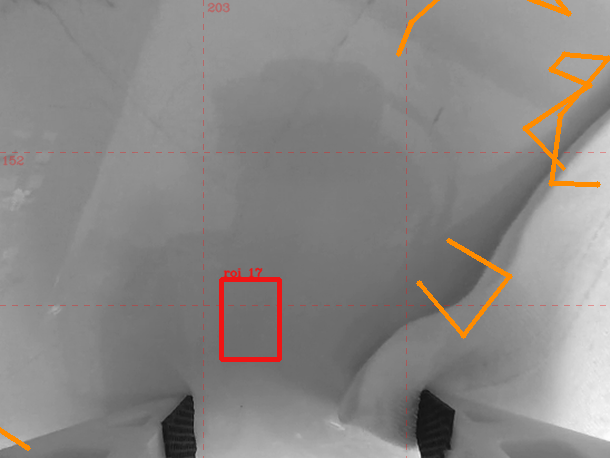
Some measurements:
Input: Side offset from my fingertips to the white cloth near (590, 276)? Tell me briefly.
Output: Probably 5.4 centimeters right.
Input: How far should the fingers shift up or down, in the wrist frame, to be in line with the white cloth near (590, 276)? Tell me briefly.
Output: Looks like 3.2 centimeters up.
